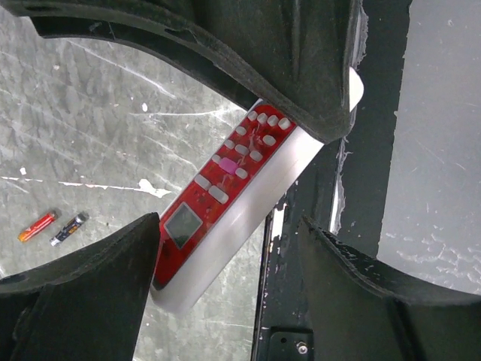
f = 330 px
For alignment with the reddish-orange battery seen at (x=50, y=217), would you move the gripper left or right?
left

Moving forward 6 centimetres along where it's aimed, does the hand stay short of the reddish-orange battery seen at (x=50, y=217)? Reply YES or NO.
YES

